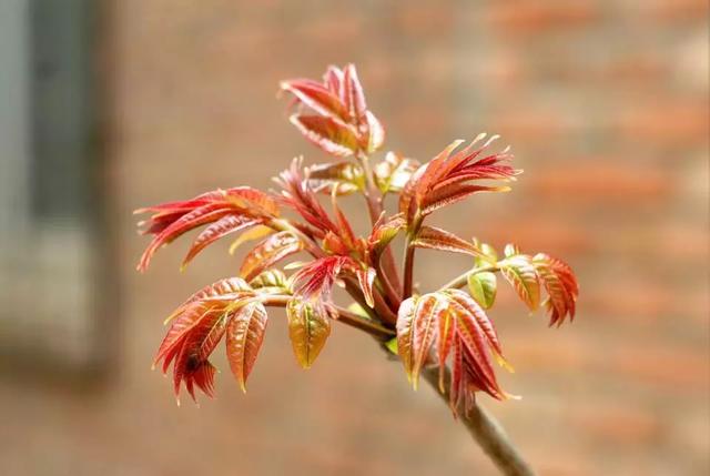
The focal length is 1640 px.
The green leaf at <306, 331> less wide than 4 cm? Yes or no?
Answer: Yes
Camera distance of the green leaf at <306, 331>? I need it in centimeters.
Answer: Roughly 72.1 cm from the viewpoint.
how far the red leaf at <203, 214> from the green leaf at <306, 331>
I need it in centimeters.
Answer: Roughly 9.3 cm.
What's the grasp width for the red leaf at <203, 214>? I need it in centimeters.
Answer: About 2.2 cm across.
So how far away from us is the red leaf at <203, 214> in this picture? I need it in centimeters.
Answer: The depth is 78.0 cm.
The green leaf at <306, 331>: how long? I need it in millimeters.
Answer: around 29 mm
